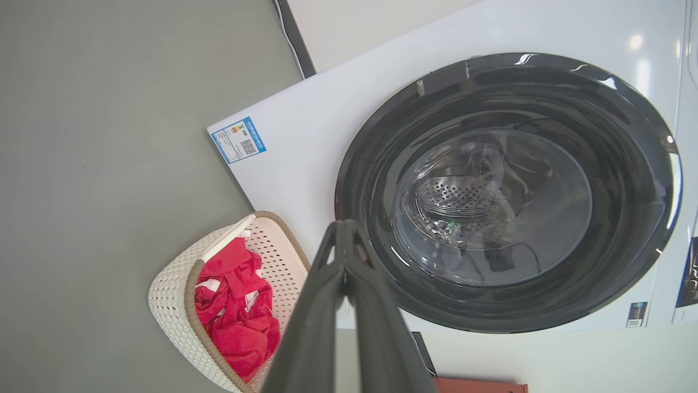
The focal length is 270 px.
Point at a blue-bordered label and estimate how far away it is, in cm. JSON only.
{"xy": [238, 141], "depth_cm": 50.4}
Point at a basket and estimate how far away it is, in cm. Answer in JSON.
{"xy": [270, 242], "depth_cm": 52.0}
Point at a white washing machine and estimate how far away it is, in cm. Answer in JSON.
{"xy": [495, 138], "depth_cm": 38.7}
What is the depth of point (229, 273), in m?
0.480
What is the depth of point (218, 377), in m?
0.372
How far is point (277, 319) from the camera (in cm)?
59.2
